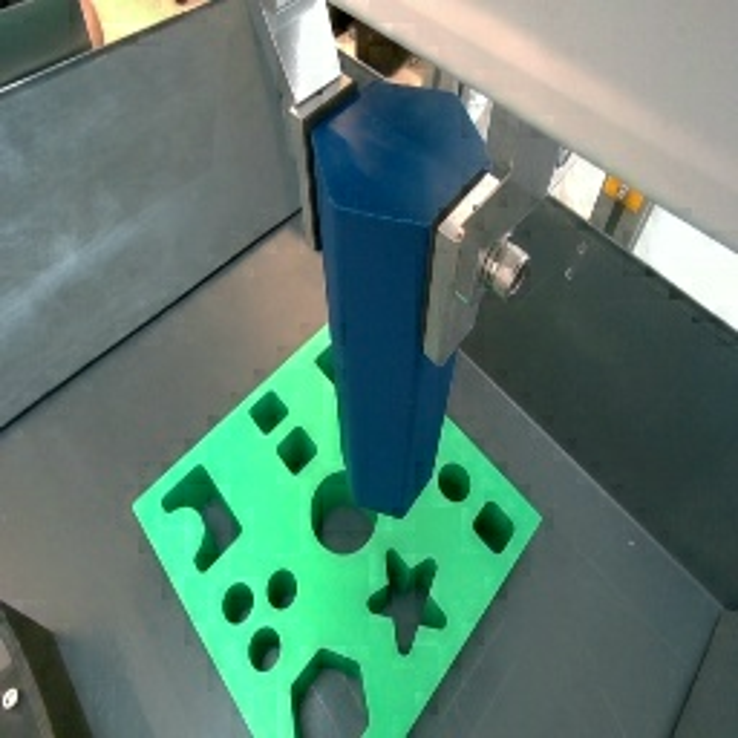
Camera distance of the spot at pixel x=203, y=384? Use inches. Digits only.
18.2
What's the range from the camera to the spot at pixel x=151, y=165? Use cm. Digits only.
48.3
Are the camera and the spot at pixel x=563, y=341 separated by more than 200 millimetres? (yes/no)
yes
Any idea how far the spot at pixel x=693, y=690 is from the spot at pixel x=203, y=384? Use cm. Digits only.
46.4
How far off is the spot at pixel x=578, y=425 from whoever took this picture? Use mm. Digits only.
415
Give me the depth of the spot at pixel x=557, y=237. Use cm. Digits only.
36.4
